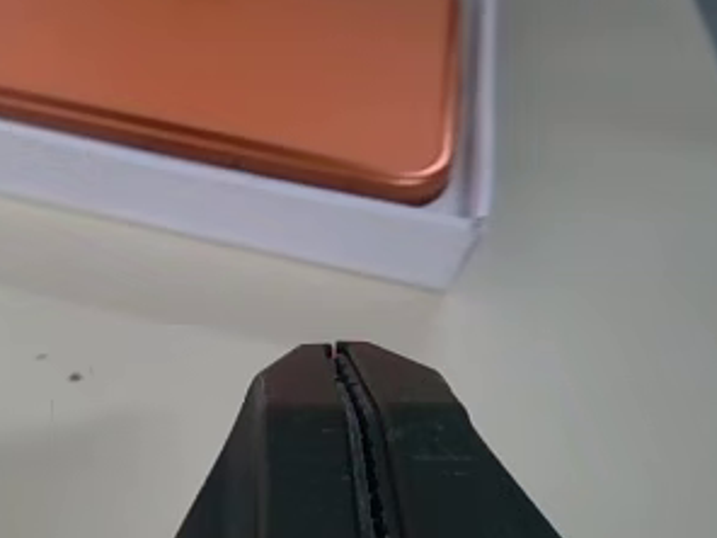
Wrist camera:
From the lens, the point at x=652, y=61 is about 10.2 inches away.
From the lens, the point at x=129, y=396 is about 6.3 inches away.
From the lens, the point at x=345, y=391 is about 3.2 inches away.
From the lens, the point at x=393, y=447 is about 2.9 inches away.
